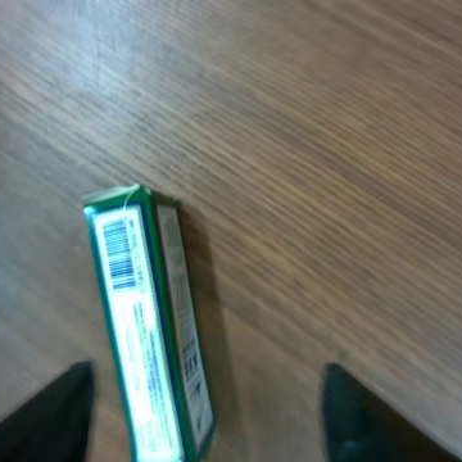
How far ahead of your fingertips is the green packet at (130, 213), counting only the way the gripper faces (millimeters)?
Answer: Approx. 53mm
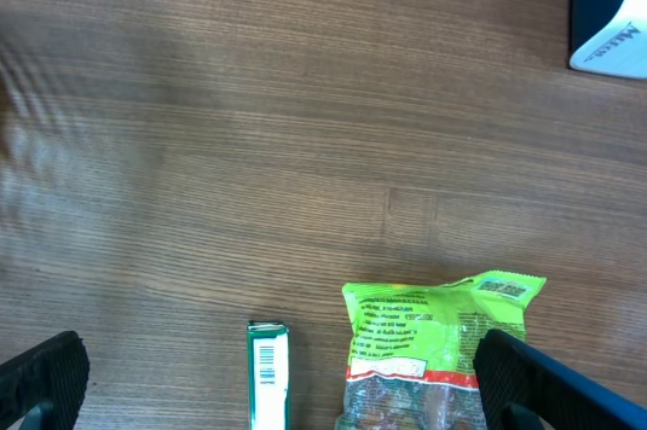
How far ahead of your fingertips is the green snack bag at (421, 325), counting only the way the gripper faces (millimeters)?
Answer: Approx. 116mm
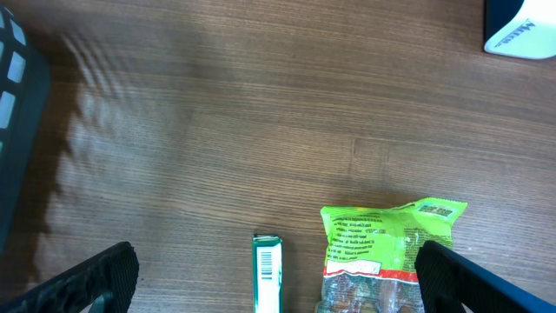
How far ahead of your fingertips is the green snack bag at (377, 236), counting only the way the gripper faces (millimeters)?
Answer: Approx. 116mm
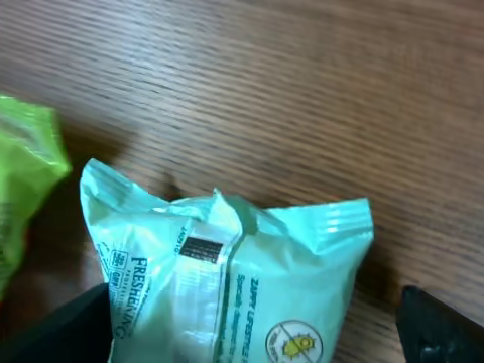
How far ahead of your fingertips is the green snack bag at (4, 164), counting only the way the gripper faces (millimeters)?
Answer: Approx. 22mm
